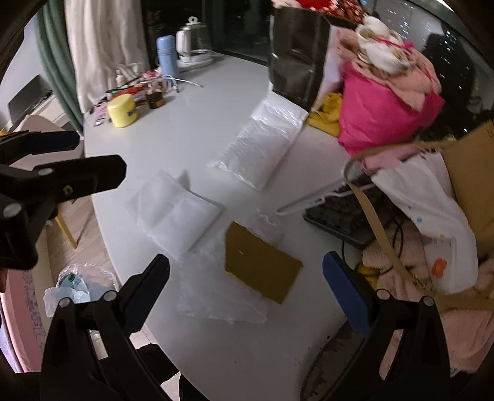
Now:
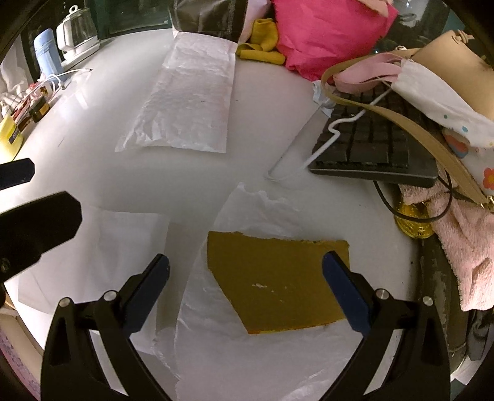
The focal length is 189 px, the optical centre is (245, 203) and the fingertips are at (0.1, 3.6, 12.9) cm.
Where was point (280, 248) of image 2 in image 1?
[258, 242]
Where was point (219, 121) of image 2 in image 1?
[265, 172]
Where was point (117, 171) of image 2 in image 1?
[203, 176]
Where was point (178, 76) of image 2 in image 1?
[258, 129]
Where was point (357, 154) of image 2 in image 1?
[326, 216]
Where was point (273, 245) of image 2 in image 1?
[257, 240]
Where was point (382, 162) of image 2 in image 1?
[337, 224]
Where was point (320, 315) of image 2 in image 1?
[260, 285]
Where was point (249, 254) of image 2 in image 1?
[243, 237]
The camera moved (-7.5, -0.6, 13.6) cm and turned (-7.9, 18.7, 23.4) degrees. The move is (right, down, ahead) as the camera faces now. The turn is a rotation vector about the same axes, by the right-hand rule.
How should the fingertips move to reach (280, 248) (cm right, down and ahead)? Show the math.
In image 1: (258, 242)
Lens distortion: small
With the camera's turn undone = (258, 242) rotated by (7.9, -18.7, -23.4) degrees = (207, 221)
Disparity in x = 207 − 280 = -73 px
Pixels from centre = 207 − 245 = -38 px
Depth = (focal length × move right − pixels from centre × move ahead) ÷ disparity = (189 × (-7.5) − (-38) × 13.6) ÷ (-73) = (-1417.5 − (-516.8)) ÷ (-73) = -900.7 ÷ (-73) = 12.3 cm
Right of the camera = (x − centre x) × depth ÷ focal length = (280 − 245) × 12.3 ÷ 189 = 2.3 cm
Down from the camera = (y − centre y) × depth ÷ focal length = (248 − 203) × 12.3 ÷ 189 = 2.9 cm
From the fingertips = (right, down, depth) − fingertips = (2.3, 2.9, 12.3) − (0.1, 3.6, 12.9) = (2.2, -0.7, -0.6) cm
Between the fingers? maybe
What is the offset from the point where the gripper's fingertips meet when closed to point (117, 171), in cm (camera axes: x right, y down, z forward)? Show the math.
In image 1: (203, 176)
Lens distortion: too large to triangulate
Depth ≈ 14.9 cm
Right of the camera ≈ -12.2 cm
Down from the camera ≈ -3.0 cm
From the fingertips = (right, down, depth) − fingertips = (-12.2, -3.0, 14.9) − (0.1, 3.6, 12.9) = (-12.3, -6.6, 2.0) cm
Between the fingers? no
